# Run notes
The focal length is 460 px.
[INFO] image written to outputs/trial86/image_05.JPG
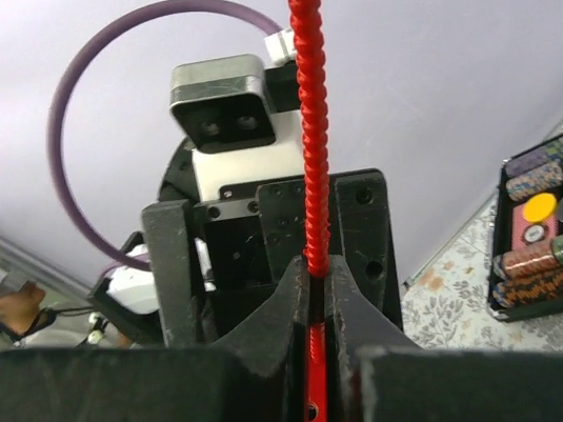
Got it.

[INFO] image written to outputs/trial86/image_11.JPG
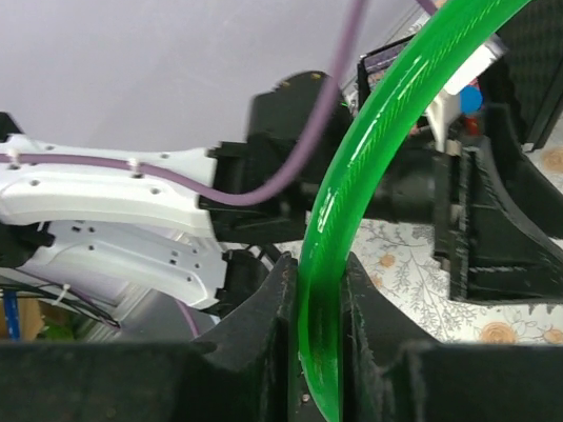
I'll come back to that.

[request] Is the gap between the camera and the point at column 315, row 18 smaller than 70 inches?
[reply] Yes
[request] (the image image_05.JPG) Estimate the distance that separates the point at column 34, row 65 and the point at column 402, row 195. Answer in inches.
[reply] roughly 25.5 inches
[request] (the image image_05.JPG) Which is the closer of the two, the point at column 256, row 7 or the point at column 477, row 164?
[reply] The point at column 256, row 7, by the look of it.
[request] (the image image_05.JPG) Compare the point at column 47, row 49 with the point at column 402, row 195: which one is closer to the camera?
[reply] I'd say the point at column 47, row 49.
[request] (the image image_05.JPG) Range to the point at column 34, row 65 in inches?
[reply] Looks like 28.6 inches.
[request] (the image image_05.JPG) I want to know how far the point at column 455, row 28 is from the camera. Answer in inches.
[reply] About 29.2 inches.
